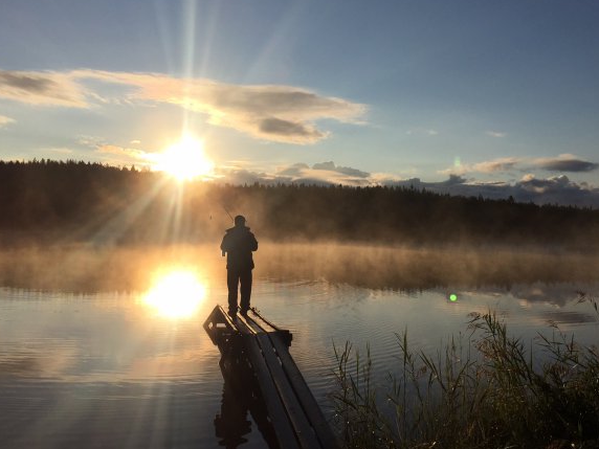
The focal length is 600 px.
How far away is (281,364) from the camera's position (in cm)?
930

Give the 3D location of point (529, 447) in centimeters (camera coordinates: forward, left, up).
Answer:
(512, -198, -192)

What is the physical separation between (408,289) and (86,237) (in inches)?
2036

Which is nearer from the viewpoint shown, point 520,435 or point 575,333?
point 520,435

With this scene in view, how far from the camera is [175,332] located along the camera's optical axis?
49.4 ft

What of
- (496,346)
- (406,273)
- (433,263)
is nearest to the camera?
(496,346)

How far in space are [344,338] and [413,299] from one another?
7.90 metres

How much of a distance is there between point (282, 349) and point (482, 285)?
66.0ft

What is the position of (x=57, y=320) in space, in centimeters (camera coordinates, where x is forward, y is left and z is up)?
(1575, 621, -248)

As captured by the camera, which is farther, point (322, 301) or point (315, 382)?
point (322, 301)

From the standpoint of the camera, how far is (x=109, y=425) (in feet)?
26.9

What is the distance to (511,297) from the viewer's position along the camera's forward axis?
76.3 ft

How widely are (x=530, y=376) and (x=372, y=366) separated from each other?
6053 millimetres

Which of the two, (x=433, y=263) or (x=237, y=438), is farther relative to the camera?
(x=433, y=263)

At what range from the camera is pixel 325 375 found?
35.5 ft

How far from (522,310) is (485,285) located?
8568mm

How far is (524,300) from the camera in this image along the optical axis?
22.3 meters

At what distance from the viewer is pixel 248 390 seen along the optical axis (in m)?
10.5

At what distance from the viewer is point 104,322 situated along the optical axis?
51.5 ft

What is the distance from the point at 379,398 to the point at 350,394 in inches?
18.3

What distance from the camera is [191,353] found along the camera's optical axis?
42.7 ft

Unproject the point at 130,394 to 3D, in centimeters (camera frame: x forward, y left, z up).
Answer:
(969, 268, -270)

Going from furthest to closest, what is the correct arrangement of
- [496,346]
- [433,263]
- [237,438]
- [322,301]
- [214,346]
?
[433,263] → [322,301] → [214,346] → [237,438] → [496,346]
